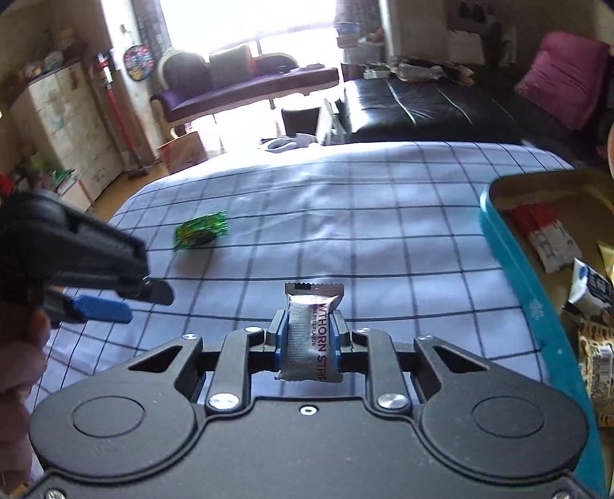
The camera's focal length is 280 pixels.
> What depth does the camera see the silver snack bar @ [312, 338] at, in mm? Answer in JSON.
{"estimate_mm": 123}
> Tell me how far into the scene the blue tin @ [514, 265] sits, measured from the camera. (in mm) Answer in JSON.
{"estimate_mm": 161}
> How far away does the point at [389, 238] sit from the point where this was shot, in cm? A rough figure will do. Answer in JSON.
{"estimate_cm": 22}
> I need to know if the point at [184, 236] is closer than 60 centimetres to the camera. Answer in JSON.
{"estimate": true}
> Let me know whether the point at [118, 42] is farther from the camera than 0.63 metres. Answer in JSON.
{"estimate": true}
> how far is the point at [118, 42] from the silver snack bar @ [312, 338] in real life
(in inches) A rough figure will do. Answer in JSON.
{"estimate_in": 108}
